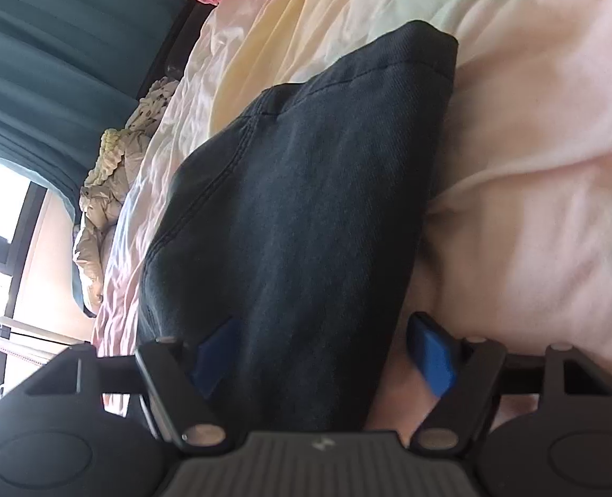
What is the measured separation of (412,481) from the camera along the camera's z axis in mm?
47

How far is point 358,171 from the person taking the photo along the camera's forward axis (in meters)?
0.145

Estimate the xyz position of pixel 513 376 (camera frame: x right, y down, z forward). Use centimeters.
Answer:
(5.0, 3.2, 8.2)

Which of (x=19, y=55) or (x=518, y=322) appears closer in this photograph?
(x=518, y=322)

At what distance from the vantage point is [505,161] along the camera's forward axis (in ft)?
0.435

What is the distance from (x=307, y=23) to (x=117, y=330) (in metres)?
0.450

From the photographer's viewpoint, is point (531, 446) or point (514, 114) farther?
point (514, 114)

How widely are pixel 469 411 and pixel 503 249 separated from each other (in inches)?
3.06

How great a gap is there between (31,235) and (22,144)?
1.346ft

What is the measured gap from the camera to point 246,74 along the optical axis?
405 millimetres

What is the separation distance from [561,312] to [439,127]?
0.083 metres

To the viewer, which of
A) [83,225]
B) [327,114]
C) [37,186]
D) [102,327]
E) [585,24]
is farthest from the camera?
[37,186]

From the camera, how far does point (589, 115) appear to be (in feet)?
0.344

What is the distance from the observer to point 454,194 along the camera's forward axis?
5.76 inches

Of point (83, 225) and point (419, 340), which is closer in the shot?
point (419, 340)

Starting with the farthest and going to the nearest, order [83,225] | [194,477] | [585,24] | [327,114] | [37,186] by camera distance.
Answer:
[37,186] → [83,225] → [327,114] → [585,24] → [194,477]

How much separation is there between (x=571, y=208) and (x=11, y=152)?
1710mm

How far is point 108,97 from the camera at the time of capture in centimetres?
144.5

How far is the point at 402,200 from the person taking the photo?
136mm

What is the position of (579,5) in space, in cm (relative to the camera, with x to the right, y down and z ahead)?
(11.2, -9.9, 11.1)

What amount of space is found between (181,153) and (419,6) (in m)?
0.399

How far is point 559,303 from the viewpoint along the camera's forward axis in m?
0.103

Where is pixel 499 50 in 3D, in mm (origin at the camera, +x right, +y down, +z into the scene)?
(87, -88, 146)
